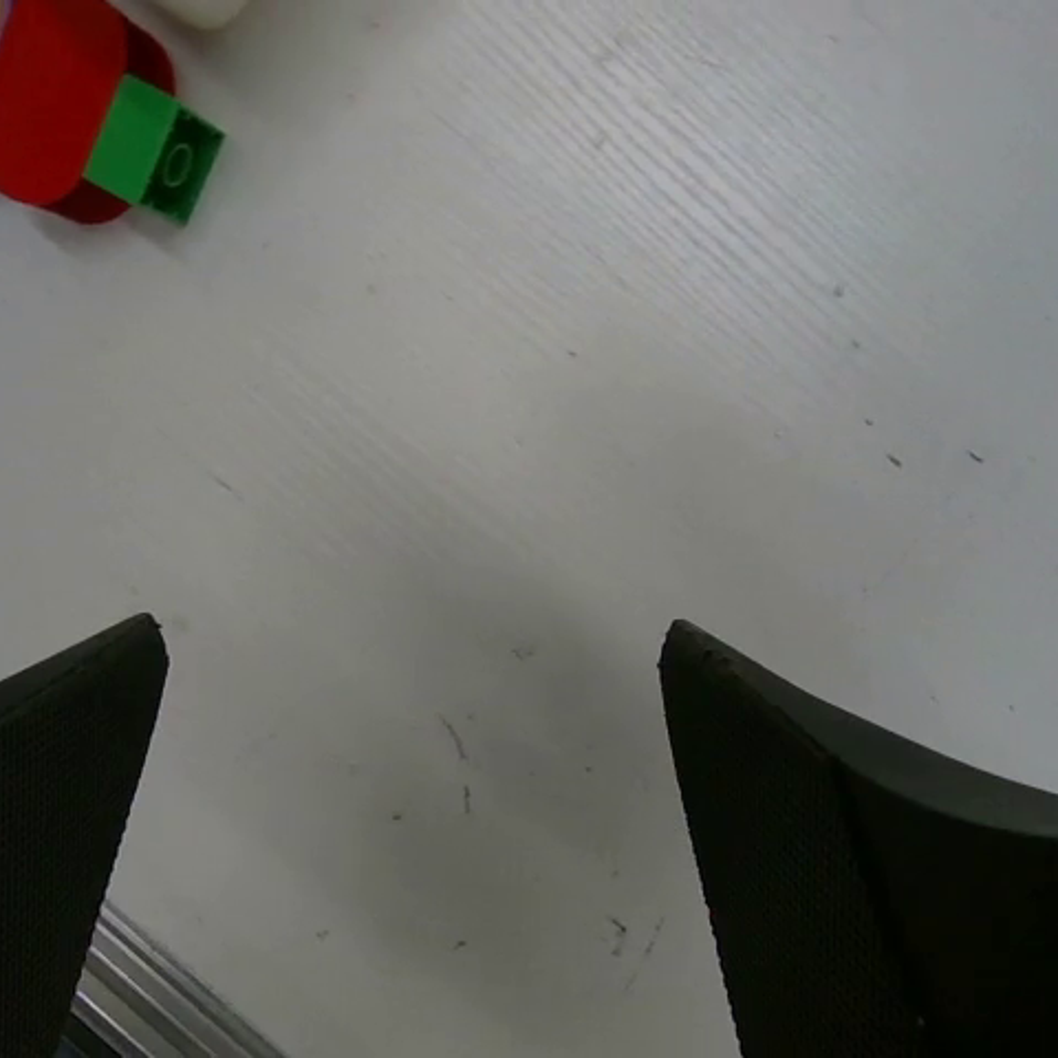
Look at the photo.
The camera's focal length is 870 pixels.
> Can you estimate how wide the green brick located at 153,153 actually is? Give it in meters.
About 0.03m.
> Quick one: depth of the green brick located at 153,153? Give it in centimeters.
The camera is 25cm from the green brick located at 153,153.
